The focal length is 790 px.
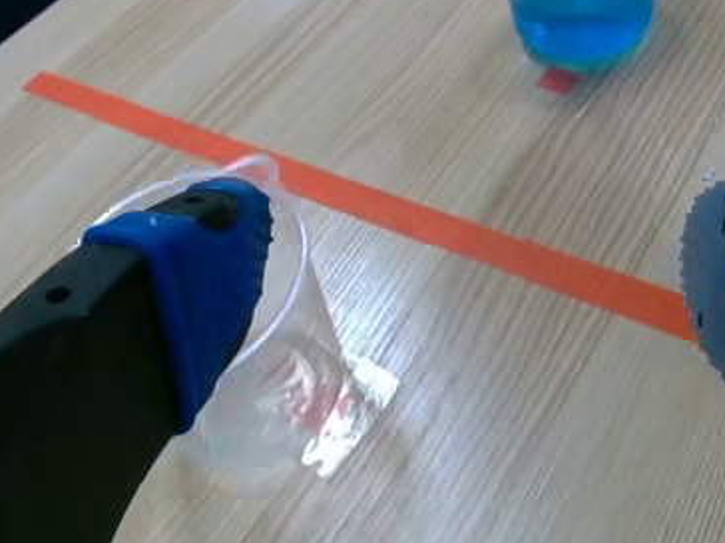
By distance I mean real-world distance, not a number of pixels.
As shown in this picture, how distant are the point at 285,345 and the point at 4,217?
264 mm

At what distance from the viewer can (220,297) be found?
114 mm

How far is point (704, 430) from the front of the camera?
0.277 meters

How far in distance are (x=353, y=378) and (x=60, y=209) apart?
0.211m

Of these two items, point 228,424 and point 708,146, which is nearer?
point 228,424

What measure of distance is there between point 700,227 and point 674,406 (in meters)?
0.183

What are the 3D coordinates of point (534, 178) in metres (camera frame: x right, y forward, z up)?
(0.082, 0.369, 0.045)

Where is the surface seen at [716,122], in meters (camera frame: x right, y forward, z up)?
(0.170, 0.365, 0.072)

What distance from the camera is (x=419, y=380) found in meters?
0.317

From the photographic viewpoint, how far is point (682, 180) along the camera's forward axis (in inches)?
13.72

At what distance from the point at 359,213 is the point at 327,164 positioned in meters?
0.042

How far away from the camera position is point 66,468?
0.087 m

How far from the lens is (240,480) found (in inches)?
12.20

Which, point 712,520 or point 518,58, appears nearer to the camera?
point 712,520

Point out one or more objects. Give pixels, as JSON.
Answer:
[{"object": "empty beaker", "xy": [285, 394]}]

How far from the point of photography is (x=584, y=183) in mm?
360

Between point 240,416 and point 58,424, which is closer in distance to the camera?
point 58,424

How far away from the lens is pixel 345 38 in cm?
47.6
